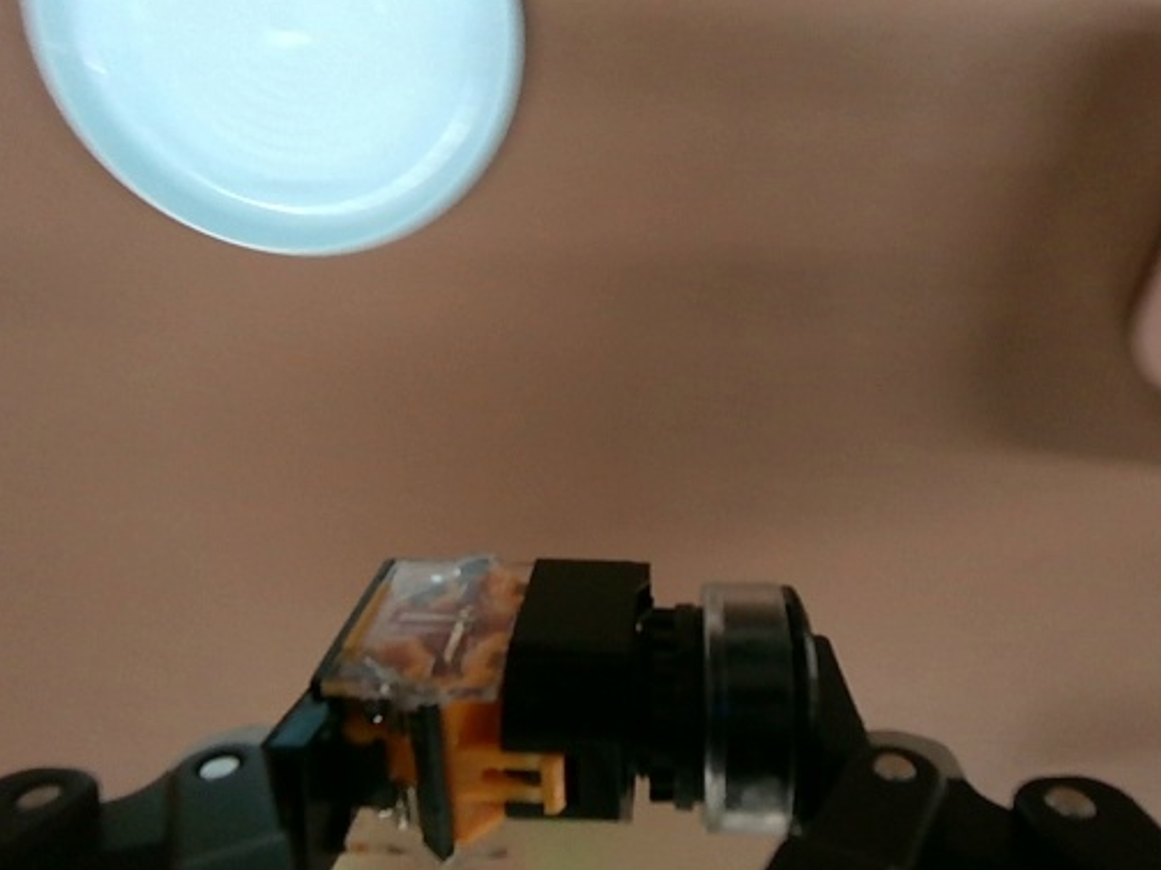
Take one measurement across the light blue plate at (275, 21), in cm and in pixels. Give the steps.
Real span ≈ 19.0 cm
Edges: (26, 27), (521, 27)
Apparent span = 521 - 26 = 495 px
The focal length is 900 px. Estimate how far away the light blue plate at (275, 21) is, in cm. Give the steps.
Depth = focal length * real span / apparent span = 900 * 19.0 / 495 = 34.5 cm
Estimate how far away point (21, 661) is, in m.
0.473
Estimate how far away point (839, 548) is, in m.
0.547
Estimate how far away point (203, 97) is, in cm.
37.2
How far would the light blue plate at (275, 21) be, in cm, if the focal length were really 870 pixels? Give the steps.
Depth = focal length * real span / apparent span = 870 * 19.0 / 495 = 33.4 cm
